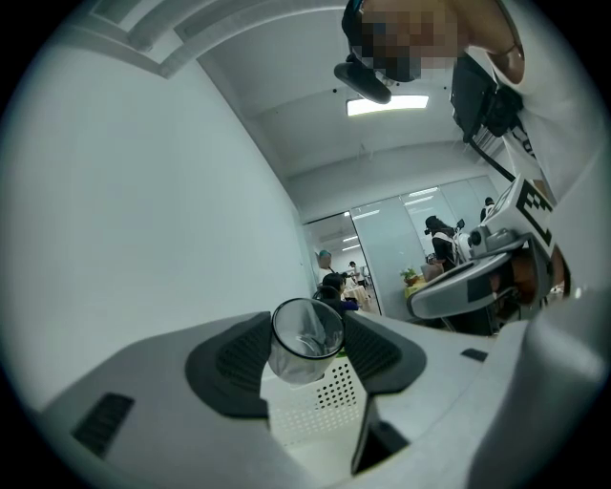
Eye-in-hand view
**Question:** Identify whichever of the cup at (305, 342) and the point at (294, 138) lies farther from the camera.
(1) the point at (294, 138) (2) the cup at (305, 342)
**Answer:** 1

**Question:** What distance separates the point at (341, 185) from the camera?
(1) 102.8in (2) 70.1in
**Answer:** 1

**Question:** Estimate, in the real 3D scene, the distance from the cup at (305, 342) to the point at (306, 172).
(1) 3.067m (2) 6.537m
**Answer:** 1

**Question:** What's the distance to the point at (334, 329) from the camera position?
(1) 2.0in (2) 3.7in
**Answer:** 2

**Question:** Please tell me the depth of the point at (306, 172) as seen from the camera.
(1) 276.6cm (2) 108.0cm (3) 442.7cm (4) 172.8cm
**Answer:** 1

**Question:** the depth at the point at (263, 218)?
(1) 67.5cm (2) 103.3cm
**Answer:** 2

